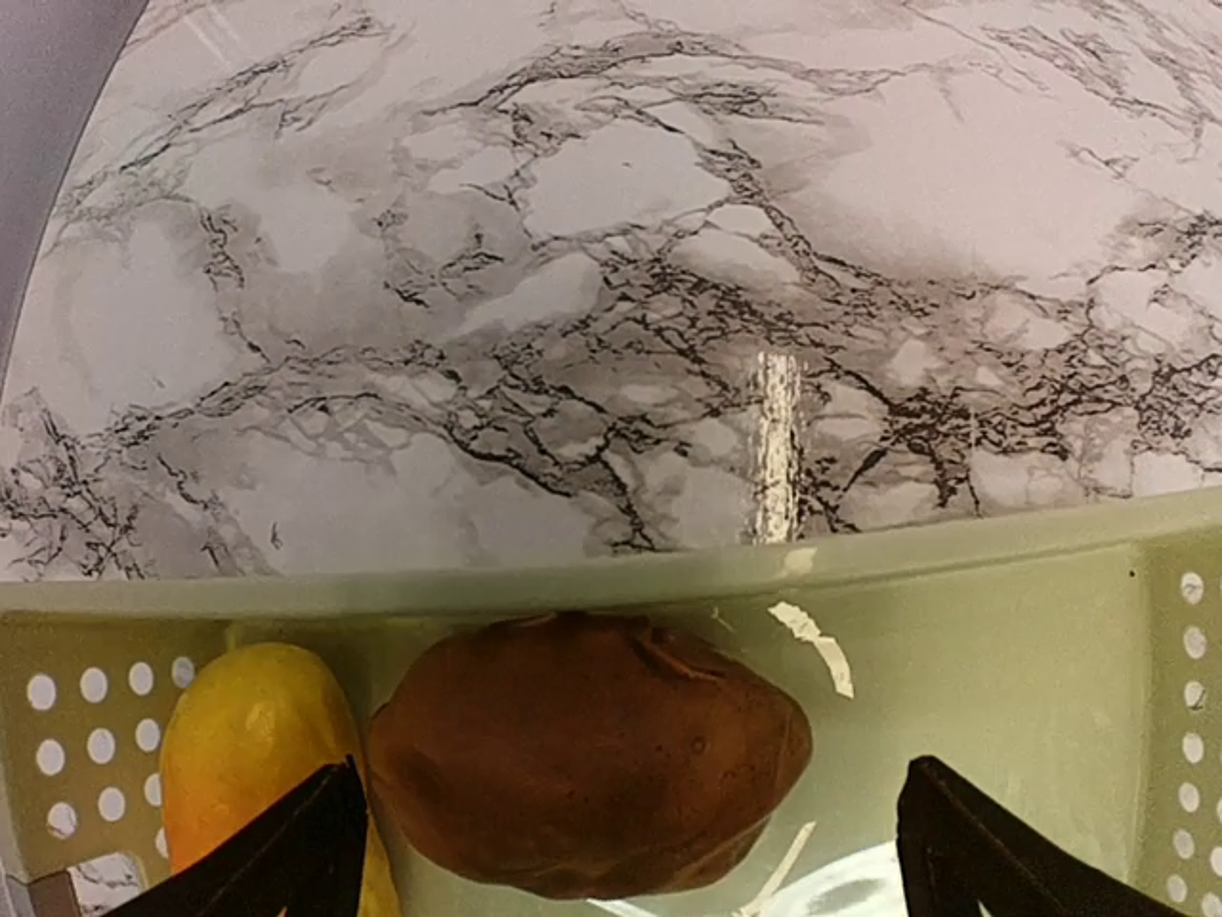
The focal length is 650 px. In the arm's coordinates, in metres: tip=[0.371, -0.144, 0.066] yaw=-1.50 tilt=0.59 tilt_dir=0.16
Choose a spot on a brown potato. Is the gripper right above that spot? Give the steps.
Brown potato: at (562, 755)
Going straight down, the gripper lands at: (630, 801)
Offset right in the picture ~ -0.011 m
Offset up in the picture ~ 0.008 m
Picture right, in the arm's axes = (cos(yaw), sin(yaw)) = (cos(-1.50), sin(-1.50)) = (0.071, -0.997)
Picture up, in the arm's axes = (-sin(yaw), cos(yaw)) = (0.997, 0.071)
Move = offset right * picture right + offset up * picture up = -0.011 * (0.071, -0.997) + 0.008 * (0.997, 0.071) = (0.007, 0.012) m
Target = tip + move = (0.371, -0.144) + (0.007, 0.012) = (0.378, -0.132) m
Length of the move = sqrt(0.007**2 + 0.012**2) = 0.014 m
Lined up (within 0.02 m)? 0.014 < 0.02, so yes
